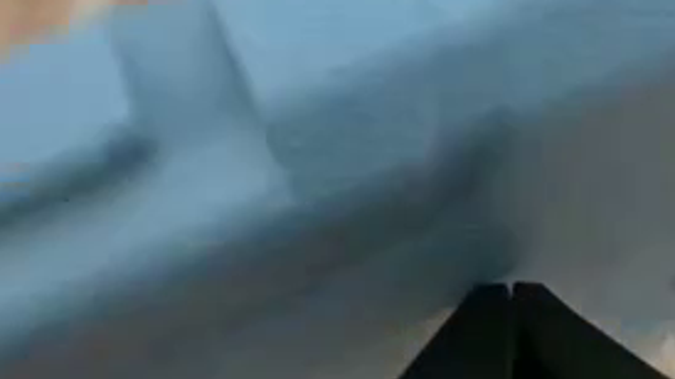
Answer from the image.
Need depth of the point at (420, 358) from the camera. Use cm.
7.9 cm
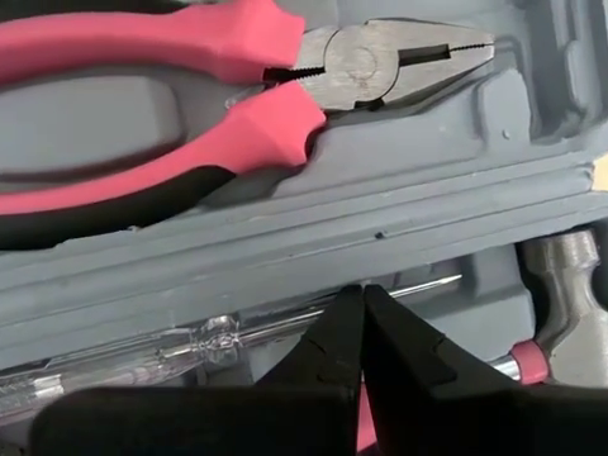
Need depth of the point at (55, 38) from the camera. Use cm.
8.4 cm
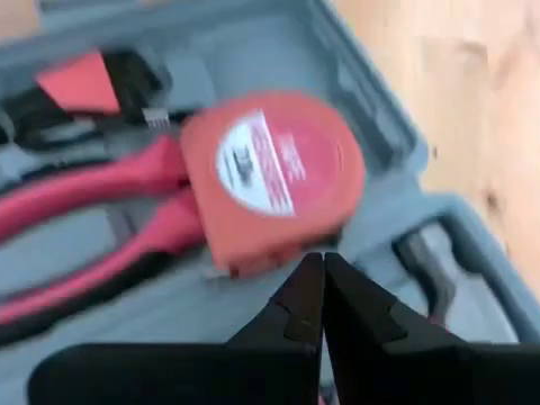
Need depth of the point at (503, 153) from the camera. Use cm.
18.2 cm
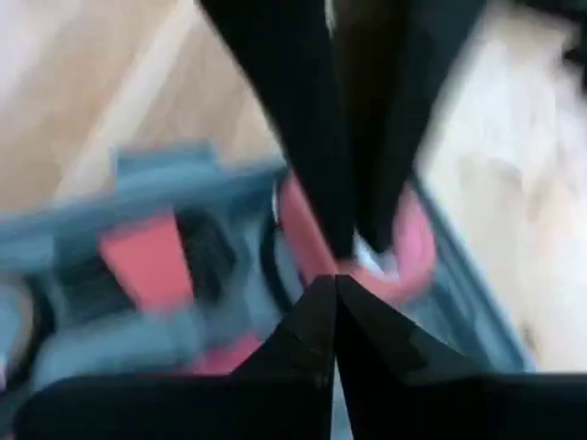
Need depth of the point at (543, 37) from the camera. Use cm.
31.5 cm
